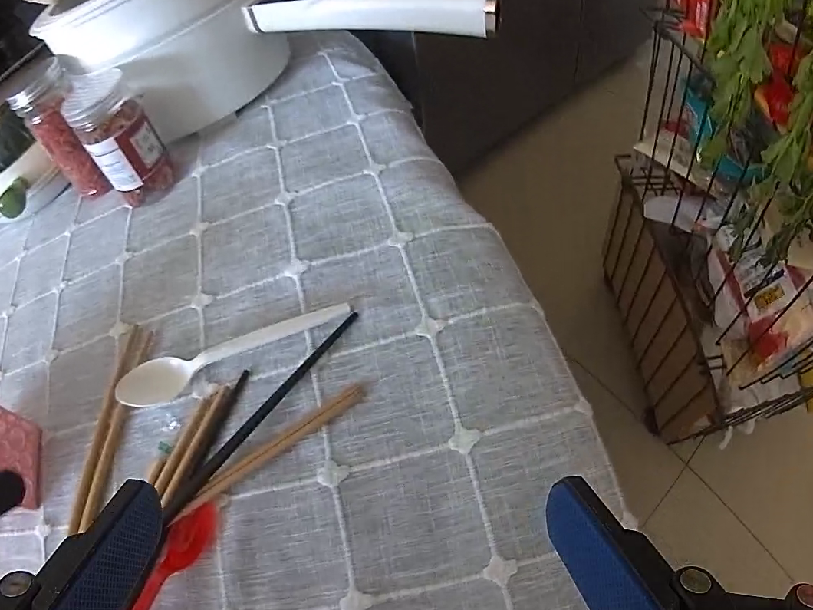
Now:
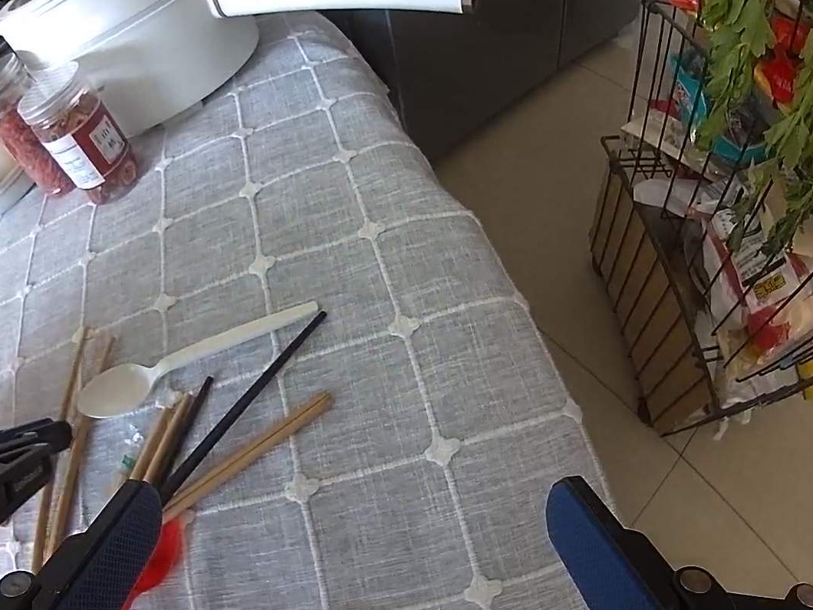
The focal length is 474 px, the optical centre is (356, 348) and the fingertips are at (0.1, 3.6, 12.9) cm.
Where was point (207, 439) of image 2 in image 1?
[242, 428]
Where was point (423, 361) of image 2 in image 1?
[448, 359]
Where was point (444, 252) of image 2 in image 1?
[467, 260]
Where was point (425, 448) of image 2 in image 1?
[448, 438]
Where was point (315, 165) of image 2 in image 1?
[347, 177]
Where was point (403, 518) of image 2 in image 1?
[426, 501]
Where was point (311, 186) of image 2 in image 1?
[342, 196]
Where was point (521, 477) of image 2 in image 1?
[536, 465]
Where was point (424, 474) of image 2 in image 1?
[447, 461]
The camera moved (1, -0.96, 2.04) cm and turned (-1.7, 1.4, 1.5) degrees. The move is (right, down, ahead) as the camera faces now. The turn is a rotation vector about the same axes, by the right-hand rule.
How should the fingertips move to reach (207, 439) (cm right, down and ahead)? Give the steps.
In image 1: (242, 428)
Lens distortion: too large to triangulate
Depth by eye ≈ 24.0 cm
Right of the camera ≈ -7.9 cm
Down from the camera ≈ 4.8 cm
Offset = (right, down, depth) - fingertips = (-7.9, 4.8, 24.0) - (0.1, 3.6, 12.9) = (-8.0, 1.2, 11.1) cm
Would the fingertips close on that exact spot? no
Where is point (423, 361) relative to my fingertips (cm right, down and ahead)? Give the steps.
In image 1: (448, 359)
Lens distortion: small
With the camera's turn undone = (448, 359) rotated by (1.7, -1.4, -1.5) degrees = (436, 343)
Parallax in y = 343 - 361 = -18 px
Pixels from centre = 343 - 348 = -5 px
Depth = (focal length · move down - pixels from centre · move ahead) / parallax = (474 · (-0.96) - (-5) · 2.04) / (-18) = (-455.04 - (-10.2)) / (-18) = -444.84 / (-18) = 24.7 cm
Right of the camera = (x - centre x) · depth / focal length = (423 - 356) · 24.7 / 474 = 3.5 cm
Down from the camera = (y - centre y) · depth / focal length = (361 - 348) · 24.7 / 474 = 0.7 cm
Offset = (right, down, depth) - fingertips = (3.5, 0.7, 24.7) - (0.1, 3.6, 12.9) = (3.4, -2.9, 11.8) cm
Would the fingertips close on that exact spot? no
